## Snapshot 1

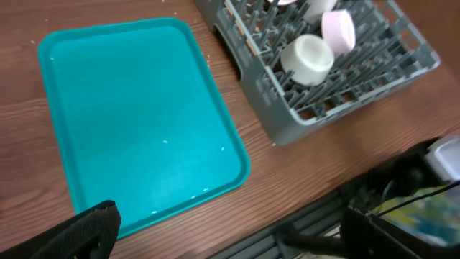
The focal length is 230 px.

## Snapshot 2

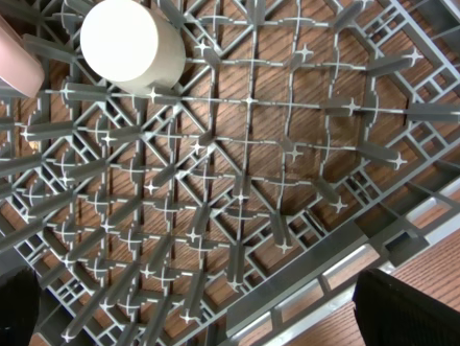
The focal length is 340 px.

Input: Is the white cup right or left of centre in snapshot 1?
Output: right
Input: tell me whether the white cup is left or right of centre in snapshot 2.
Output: left
